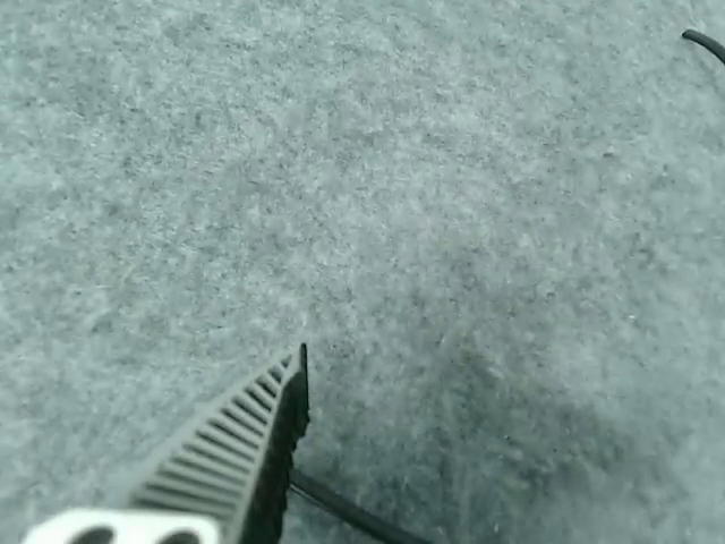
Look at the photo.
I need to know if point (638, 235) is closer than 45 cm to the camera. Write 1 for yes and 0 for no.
1
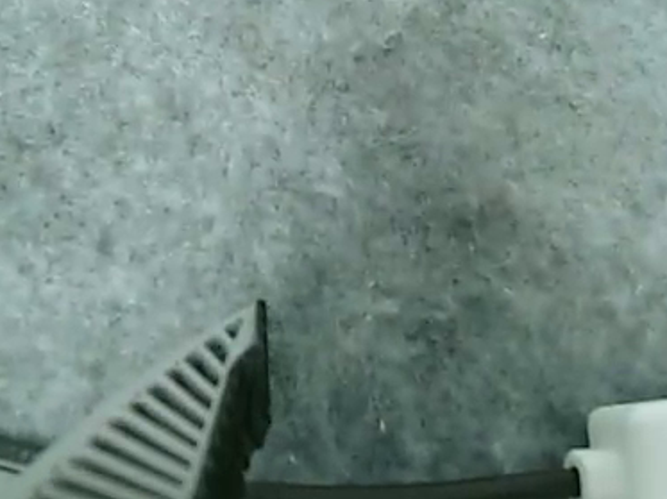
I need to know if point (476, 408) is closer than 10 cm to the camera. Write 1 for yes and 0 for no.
0
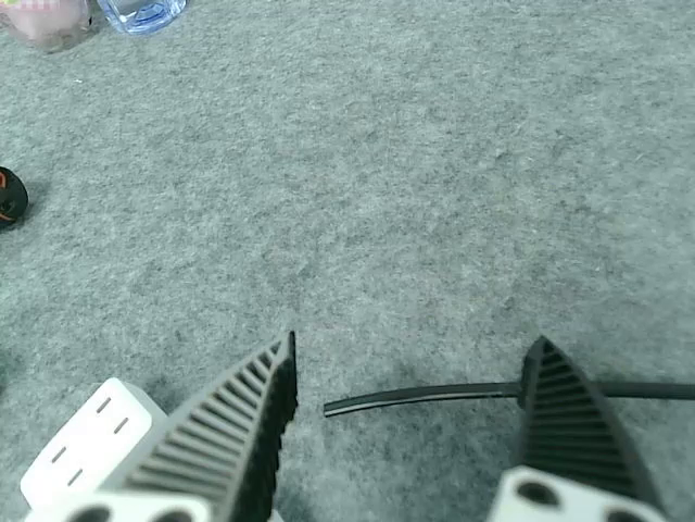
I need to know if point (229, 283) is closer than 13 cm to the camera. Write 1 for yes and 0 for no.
0
